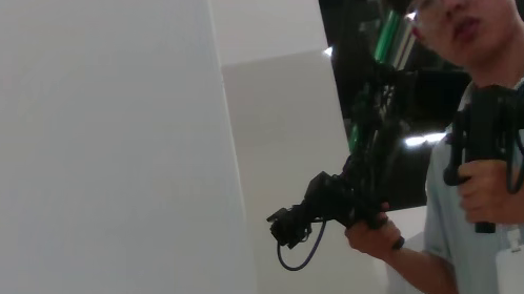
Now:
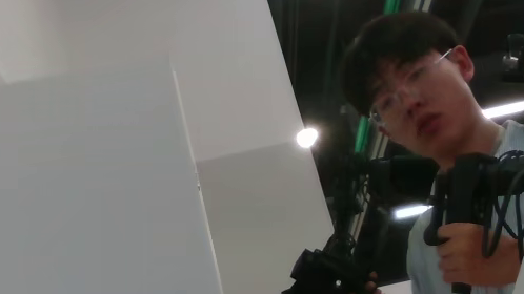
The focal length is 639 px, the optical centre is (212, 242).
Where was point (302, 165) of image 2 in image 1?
[324, 80]
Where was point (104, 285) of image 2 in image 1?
[122, 177]
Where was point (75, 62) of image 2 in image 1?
out of view
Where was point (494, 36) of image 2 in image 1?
out of view
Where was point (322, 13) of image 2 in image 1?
out of view
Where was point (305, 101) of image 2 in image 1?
[326, 14]
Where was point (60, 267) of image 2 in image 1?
[78, 156]
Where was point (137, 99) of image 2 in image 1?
out of view
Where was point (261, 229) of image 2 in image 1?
[275, 142]
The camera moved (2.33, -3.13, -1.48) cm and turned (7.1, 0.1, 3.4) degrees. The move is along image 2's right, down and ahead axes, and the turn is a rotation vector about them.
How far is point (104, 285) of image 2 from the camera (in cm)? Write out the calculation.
Same point in image 1: (122, 177)
Lens distortion: small
Without the rotation = (122, 177) rotated by (-7.1, -0.1, -3.4) degrees = (120, 262)
Shift in y = 262 − 285 = -23 px
Pixels from centre = 262 − 242 = 20 px
Depth = (focal length × move down − pixels from centre × move ahead) ÷ shift = (639 × (-3.13) − 20 × (-1.48)) ÷ (-23) = (-2000.07 − (-29.6)) ÷ (-23) = -1970.47 ÷ (-23) = 85.7 cm
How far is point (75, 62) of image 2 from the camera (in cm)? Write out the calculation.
Same point in image 1: out of view, so can't triangulate
Depth by eye ≈ 228.3 cm
